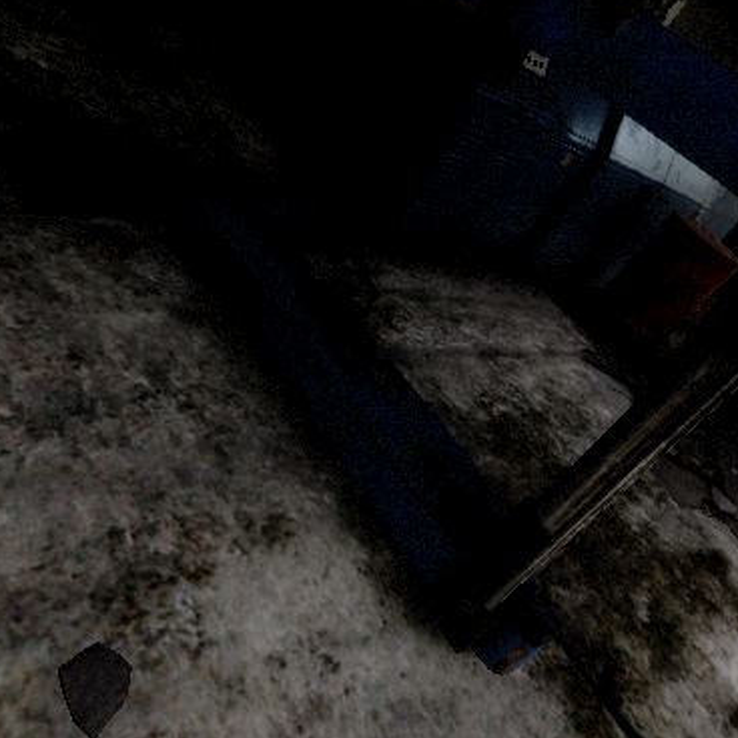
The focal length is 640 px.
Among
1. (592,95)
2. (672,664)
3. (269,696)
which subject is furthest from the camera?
(592,95)

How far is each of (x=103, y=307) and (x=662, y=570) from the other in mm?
2755

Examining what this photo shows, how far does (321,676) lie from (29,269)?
1705 millimetres

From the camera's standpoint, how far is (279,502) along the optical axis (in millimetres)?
2087

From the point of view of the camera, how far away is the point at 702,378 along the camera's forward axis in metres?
1.46

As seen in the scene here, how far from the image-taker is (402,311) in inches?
142

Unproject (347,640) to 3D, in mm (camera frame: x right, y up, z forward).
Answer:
(-61, -802, 1817)

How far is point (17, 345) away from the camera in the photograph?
2015 millimetres

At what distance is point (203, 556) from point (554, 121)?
3.58 m

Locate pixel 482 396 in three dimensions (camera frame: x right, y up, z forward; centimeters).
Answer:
(60, -16, 338)

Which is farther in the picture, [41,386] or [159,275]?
[159,275]

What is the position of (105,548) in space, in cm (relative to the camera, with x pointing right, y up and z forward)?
(-69, -48, 165)

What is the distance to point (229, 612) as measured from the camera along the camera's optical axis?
1694 mm

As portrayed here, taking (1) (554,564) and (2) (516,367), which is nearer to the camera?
(1) (554,564)

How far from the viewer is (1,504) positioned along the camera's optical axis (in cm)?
160

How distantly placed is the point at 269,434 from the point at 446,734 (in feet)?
3.74

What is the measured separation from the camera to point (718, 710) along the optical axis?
2.46m

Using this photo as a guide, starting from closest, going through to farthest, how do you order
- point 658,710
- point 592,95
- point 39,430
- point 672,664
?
point 39,430
point 658,710
point 672,664
point 592,95

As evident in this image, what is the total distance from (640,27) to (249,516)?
164 cm

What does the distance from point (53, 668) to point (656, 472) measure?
3459mm

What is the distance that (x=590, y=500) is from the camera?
167cm

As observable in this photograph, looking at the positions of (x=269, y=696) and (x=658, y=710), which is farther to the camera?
(x=658, y=710)

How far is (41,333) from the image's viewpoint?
210 centimetres
